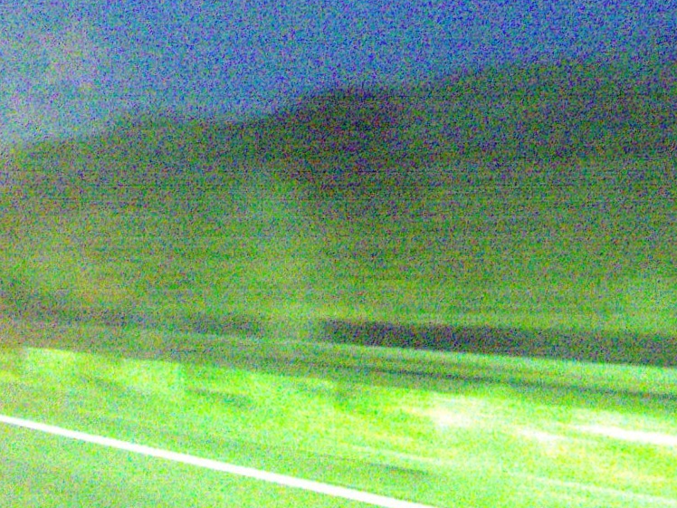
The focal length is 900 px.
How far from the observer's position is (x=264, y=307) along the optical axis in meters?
9.40

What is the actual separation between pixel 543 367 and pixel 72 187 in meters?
7.25

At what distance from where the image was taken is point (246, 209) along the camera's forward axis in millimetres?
9299

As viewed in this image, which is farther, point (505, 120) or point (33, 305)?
point (33, 305)

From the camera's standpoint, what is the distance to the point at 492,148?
751 cm

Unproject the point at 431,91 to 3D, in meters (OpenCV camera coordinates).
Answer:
(0.81, -1.37, 7.85)

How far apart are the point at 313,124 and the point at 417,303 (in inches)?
84.5

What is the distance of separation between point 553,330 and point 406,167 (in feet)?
6.42

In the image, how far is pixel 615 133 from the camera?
7.12 meters

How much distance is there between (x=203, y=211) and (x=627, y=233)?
15.9 ft

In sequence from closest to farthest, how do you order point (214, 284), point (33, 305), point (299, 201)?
point (299, 201) < point (214, 284) < point (33, 305)

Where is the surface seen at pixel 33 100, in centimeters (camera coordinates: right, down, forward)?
(-403, -196, 1193)

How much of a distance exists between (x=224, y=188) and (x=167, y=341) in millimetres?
1749

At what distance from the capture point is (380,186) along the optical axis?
27.2 ft

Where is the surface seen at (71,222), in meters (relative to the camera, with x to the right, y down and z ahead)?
(-3.47, -0.40, 11.78)

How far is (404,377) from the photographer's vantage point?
7564mm

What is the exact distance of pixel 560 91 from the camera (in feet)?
23.8

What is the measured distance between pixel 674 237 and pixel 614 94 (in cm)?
119

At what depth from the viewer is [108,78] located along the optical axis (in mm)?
11271

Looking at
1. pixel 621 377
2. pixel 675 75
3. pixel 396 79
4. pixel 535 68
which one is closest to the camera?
pixel 621 377

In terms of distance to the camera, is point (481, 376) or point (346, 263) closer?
point (481, 376)

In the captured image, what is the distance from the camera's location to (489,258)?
757 cm
